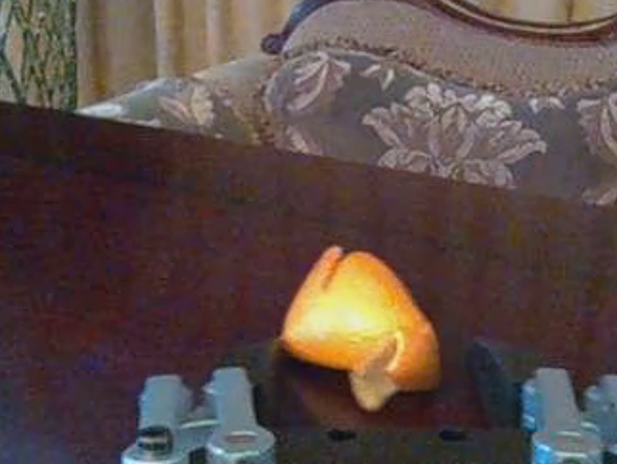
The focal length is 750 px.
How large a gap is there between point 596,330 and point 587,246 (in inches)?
2.43

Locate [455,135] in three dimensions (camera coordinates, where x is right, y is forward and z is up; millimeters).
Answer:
(260, 1306, 171)

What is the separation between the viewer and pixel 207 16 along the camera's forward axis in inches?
93.27

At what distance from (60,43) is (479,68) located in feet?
3.75

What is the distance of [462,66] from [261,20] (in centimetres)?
111.1

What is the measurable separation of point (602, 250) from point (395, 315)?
0.12 m

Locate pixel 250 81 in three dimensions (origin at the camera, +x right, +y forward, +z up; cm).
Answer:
(-11.6, 151.7, 30.7)

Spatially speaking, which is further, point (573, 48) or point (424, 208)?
point (573, 48)

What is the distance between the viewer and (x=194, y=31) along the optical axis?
248.6cm

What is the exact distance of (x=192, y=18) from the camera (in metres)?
2.47

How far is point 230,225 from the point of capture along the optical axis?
31.0cm

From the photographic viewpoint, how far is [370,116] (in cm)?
134.7

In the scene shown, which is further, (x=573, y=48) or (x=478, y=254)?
(x=573, y=48)

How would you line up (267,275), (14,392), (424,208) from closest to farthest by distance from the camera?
(14,392)
(267,275)
(424,208)

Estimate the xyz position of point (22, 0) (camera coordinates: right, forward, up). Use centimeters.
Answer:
(-74.6, 195.8, 60.5)

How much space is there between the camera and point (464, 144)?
129.6 cm

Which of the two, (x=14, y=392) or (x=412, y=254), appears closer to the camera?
(x=14, y=392)

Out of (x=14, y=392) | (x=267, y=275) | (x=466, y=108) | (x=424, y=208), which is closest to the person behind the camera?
(x=14, y=392)

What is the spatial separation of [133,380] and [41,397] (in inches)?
0.98

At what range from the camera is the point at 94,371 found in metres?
0.22

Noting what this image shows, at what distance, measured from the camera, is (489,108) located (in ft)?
4.27

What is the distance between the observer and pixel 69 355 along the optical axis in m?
0.23

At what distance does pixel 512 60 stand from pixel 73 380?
1.32 meters
